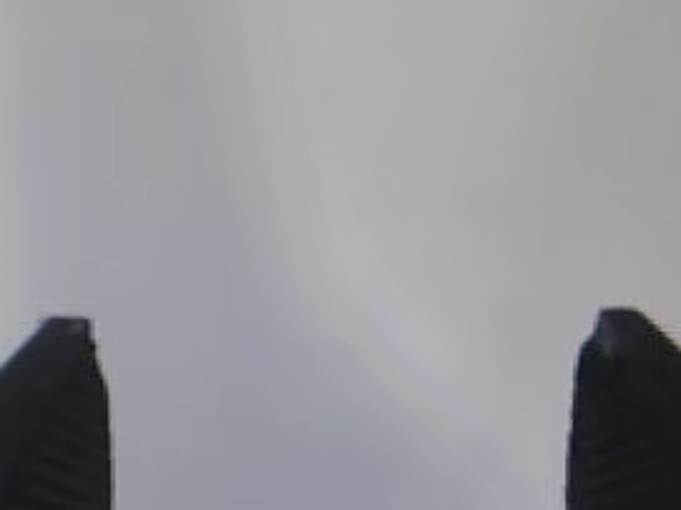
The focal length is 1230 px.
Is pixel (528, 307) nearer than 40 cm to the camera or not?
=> yes
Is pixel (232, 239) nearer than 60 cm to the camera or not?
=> yes
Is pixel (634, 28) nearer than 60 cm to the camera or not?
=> yes
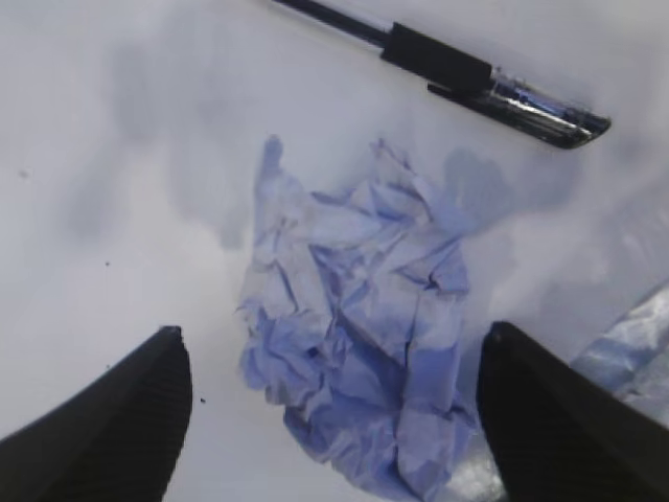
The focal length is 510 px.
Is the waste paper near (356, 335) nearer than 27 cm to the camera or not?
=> yes
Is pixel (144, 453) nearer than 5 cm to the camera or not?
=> no
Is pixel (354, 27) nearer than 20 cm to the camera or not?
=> yes
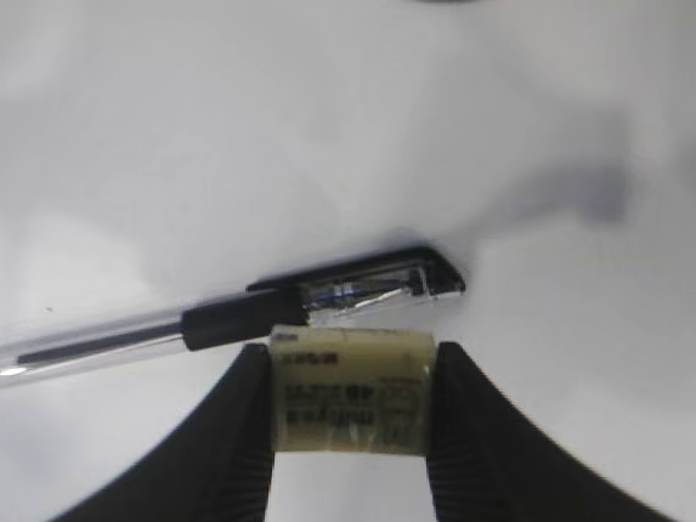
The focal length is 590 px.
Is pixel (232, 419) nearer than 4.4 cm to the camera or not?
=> no
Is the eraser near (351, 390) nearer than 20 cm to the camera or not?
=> yes
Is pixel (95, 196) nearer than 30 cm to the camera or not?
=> yes
